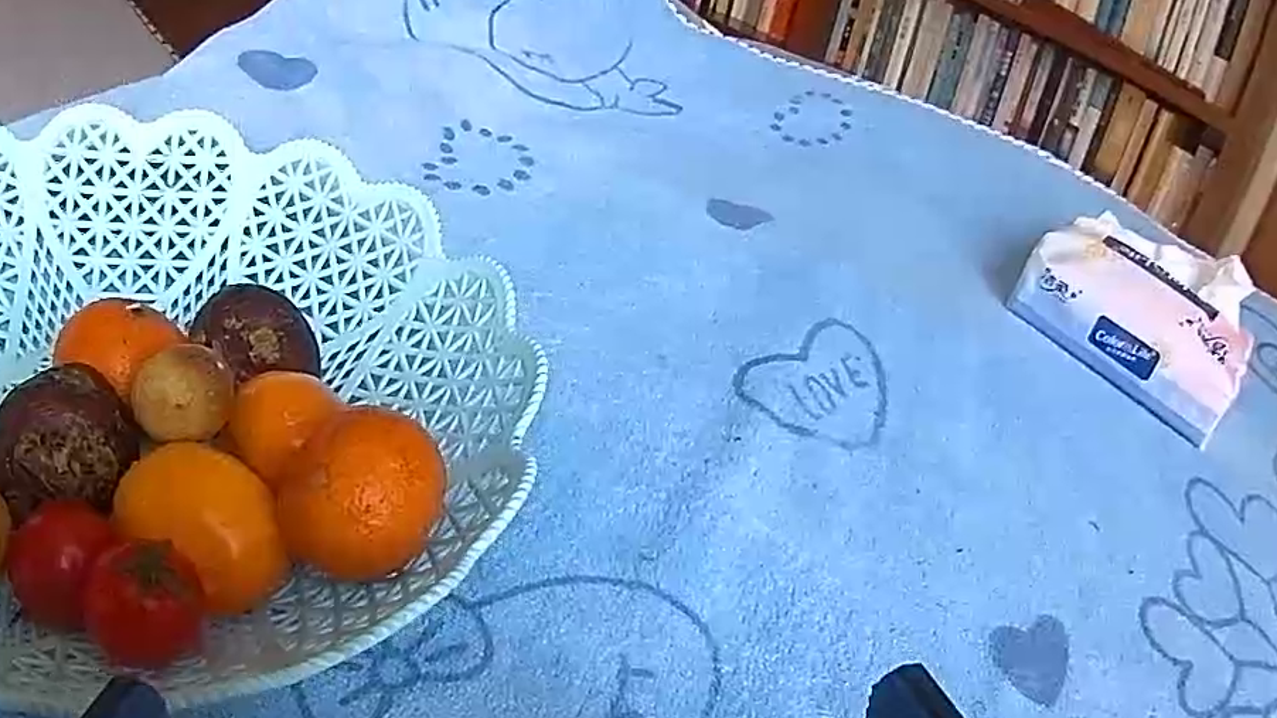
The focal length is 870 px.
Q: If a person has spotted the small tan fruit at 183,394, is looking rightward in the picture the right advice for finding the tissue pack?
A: yes
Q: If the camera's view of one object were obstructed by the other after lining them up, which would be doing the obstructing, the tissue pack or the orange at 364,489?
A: the orange
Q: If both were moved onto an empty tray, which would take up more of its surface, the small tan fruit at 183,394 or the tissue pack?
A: the tissue pack
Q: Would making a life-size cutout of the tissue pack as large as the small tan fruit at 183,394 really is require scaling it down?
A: yes
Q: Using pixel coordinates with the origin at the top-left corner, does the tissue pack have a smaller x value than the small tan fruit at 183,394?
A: no
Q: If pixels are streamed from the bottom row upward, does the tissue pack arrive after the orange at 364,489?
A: yes
